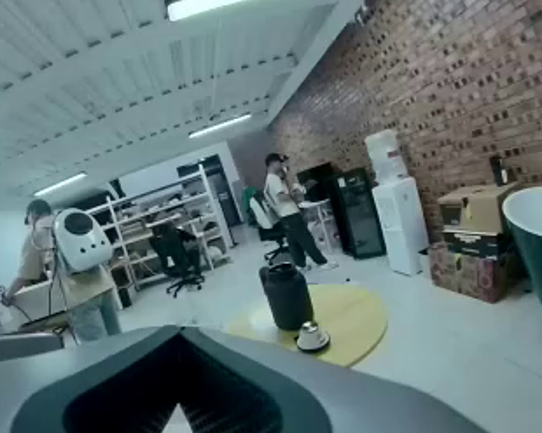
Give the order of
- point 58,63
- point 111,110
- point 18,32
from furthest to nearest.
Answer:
point 111,110, point 58,63, point 18,32

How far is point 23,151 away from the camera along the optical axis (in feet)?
8.883

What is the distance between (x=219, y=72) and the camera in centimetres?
341.2

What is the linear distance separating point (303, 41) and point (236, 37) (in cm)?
102.4

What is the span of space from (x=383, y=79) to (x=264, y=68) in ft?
6.469

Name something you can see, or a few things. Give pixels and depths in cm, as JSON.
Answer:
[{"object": "teapot", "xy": [284, 290], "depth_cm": 80.5}]

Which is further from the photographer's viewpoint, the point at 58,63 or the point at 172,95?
the point at 172,95

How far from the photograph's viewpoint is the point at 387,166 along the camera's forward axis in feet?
7.924

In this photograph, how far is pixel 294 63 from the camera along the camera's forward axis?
3785 millimetres

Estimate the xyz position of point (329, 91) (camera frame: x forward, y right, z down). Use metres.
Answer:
(3.279, 0.799, -1.555)

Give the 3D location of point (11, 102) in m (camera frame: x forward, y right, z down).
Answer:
(1.572, -2.372, -1.130)

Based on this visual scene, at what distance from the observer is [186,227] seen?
15.420 feet

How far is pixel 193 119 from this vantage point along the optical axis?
474.7cm

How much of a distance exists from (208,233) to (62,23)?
405.4cm

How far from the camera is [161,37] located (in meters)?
1.931

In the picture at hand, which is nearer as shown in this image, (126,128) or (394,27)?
(394,27)

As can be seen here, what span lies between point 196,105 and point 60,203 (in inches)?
139.10

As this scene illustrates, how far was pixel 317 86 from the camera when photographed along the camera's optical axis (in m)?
3.482
